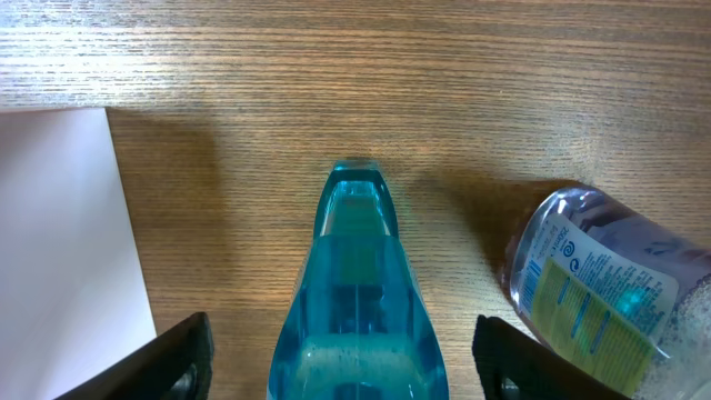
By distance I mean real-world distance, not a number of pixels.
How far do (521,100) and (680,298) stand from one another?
10.8 cm

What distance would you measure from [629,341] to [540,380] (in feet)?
0.264

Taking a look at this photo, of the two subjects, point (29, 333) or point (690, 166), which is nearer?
point (29, 333)

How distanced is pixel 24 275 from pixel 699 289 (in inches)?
8.72

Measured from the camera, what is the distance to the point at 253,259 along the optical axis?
0.204 metres

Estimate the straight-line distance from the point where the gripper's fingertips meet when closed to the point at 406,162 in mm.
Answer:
112

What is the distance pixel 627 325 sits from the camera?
0.122 m

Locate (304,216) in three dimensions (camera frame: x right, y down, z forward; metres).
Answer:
(-0.026, 0.009, 0.196)

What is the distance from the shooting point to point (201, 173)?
0.189m

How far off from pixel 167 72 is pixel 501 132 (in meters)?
0.169

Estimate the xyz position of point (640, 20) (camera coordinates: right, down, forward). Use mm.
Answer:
(137, -85, 169)

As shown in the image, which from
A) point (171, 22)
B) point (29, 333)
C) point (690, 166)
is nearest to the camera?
point (29, 333)

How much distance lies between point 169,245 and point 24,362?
0.267 ft

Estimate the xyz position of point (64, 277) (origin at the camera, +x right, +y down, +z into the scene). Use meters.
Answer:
(-0.118, 0.032, 0.146)

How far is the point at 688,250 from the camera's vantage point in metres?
0.121

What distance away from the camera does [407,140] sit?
0.607ft

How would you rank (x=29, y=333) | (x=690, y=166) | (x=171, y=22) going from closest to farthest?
(x=29, y=333)
(x=171, y=22)
(x=690, y=166)

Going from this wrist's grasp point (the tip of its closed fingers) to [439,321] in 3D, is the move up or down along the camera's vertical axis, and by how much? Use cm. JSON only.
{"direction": "down", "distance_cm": 3.9}

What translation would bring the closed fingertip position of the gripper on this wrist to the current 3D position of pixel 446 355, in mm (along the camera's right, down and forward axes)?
(59, 63, 130)

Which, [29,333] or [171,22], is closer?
[29,333]

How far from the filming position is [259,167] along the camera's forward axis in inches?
7.42

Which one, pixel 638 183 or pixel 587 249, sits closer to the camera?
pixel 587 249

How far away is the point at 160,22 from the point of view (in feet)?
0.551

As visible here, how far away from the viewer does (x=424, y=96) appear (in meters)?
0.179

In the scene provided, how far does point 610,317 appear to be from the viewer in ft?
0.423

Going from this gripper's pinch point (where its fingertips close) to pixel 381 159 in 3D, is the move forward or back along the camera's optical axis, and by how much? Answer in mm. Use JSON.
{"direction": "forward", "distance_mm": 93}

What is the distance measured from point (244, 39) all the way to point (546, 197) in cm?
17.5
